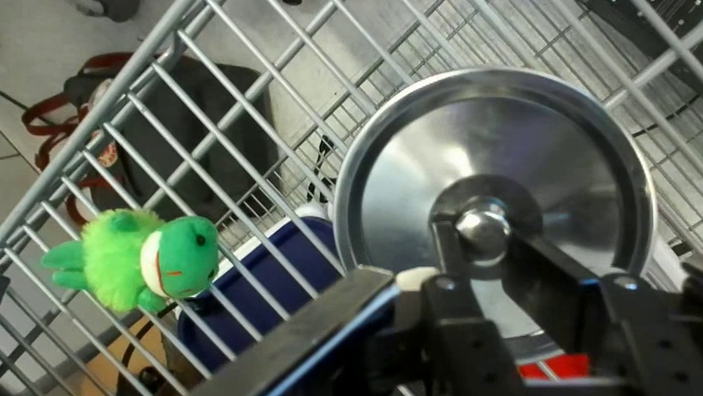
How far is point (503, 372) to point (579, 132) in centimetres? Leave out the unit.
11.0
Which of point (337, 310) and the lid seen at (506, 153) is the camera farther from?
lid seen at (506, 153)
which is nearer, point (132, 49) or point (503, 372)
point (503, 372)
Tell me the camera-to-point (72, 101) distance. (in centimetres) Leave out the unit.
97.7
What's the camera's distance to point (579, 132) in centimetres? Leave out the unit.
17.3
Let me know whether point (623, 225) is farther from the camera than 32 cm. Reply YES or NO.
NO
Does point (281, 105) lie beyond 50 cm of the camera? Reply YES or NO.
YES
